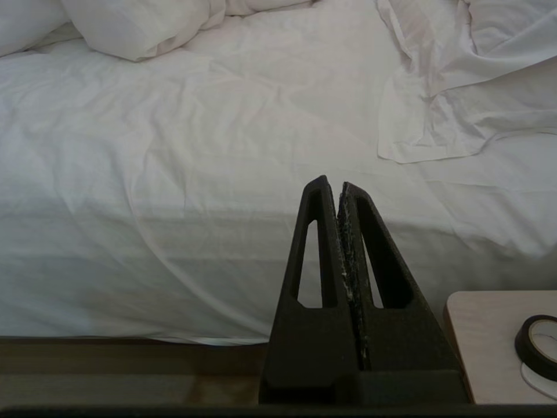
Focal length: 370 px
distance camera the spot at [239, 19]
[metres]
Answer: About 0.848 m from the camera.
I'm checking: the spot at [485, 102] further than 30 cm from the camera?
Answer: yep
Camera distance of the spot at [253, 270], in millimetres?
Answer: 437 mm from the camera.
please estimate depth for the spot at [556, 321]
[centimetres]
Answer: 31.5 cm from the camera.
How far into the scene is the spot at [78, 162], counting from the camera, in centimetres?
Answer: Estimated at 45.8 cm.
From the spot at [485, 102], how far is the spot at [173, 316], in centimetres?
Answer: About 46.8 cm, straight-line.
